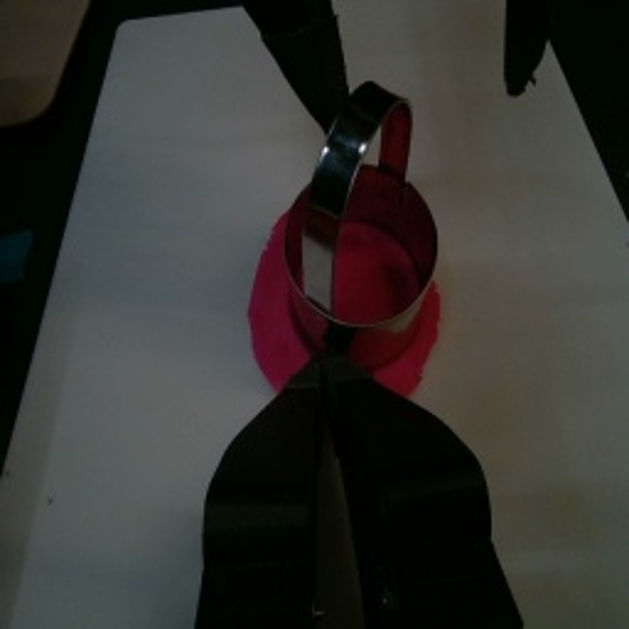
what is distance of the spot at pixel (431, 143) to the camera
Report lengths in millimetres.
204 mm
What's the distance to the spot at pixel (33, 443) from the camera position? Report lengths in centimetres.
16.0 cm
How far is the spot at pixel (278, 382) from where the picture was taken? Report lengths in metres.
0.141 m
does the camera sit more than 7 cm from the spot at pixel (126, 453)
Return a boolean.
true
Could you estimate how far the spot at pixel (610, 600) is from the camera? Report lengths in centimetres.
12.8 cm
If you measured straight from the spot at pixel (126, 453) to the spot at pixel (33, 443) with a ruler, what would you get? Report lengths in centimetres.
4.3 cm
